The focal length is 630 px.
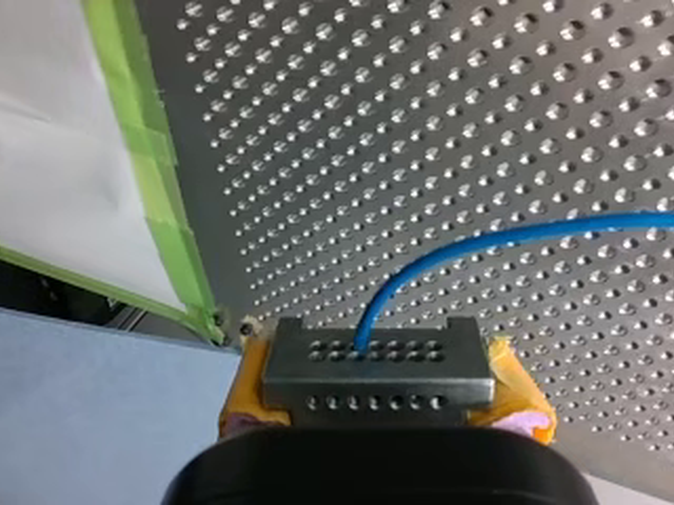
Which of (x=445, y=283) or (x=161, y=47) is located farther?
(x=445, y=283)

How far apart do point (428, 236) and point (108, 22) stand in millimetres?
231

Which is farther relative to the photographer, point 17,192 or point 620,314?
point 17,192

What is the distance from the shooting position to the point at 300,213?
43.3 centimetres

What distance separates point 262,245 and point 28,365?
0.371 metres

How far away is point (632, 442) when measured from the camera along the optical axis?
1.460ft

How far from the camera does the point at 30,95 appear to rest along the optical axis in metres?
0.492

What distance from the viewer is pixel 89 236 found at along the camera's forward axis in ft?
1.920

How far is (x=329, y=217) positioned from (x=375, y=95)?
10.8cm

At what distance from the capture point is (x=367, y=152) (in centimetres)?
37.0

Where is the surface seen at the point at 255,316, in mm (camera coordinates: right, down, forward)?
(-70, 56, 554)

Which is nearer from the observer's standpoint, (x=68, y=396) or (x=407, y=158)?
(x=407, y=158)

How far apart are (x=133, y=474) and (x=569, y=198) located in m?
0.674

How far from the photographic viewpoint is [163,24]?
1.221 ft

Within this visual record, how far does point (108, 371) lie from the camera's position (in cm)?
66.8

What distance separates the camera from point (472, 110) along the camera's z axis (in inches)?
12.59

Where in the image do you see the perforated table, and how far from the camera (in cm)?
(569, 95), 29.3 cm

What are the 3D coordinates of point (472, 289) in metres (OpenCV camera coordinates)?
(0.089, 0.024, 0.409)
